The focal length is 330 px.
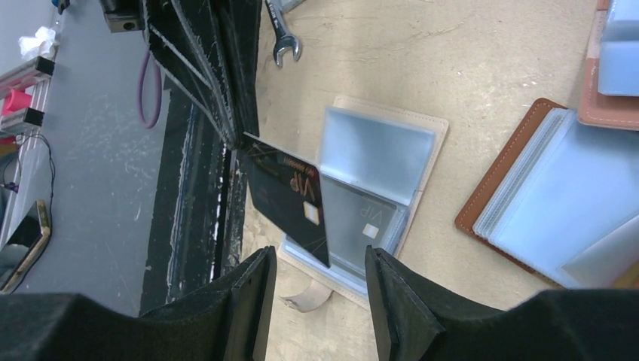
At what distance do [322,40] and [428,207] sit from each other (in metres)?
0.202

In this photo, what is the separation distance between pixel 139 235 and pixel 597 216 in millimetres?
453

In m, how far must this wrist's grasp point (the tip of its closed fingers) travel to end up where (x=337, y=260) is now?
0.114

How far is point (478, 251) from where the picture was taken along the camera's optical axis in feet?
0.745

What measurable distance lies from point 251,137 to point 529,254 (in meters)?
0.177

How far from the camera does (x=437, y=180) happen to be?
25.1 cm

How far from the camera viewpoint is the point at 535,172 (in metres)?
0.199

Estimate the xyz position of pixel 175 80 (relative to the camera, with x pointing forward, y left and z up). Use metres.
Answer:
(0.196, 0.090, 0.063)

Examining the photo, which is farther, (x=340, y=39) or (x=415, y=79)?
(x=340, y=39)

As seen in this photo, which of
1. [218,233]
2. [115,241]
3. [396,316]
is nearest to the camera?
[396,316]

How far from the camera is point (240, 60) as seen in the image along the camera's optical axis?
172mm

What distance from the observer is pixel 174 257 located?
37.4 centimetres

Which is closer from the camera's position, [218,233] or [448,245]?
[448,245]

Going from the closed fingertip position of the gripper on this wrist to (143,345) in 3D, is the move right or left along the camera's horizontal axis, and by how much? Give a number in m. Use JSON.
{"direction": "left", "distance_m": 0.024}

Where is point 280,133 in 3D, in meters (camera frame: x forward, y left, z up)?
(0.338, 0.046, 0.052)

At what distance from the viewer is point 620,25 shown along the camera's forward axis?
0.199 metres

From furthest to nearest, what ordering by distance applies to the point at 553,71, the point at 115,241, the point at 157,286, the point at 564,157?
1. the point at 115,241
2. the point at 157,286
3. the point at 553,71
4. the point at 564,157

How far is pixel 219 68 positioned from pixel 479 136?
0.608 feet

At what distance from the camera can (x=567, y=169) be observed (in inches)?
7.52

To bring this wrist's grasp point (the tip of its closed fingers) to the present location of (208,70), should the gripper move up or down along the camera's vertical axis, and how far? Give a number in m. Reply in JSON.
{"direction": "up", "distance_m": 0.095}

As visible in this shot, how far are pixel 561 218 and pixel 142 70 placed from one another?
1.762 feet

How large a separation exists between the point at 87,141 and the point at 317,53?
436mm

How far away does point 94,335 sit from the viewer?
0.037 m

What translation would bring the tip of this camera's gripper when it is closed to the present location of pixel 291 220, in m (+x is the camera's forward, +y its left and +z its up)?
(0.027, 0.015, 0.017)

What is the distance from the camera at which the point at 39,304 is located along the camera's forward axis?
0.034m

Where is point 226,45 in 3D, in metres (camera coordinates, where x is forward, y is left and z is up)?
(0.168, 0.051, 0.072)

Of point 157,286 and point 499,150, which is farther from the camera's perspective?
point 157,286
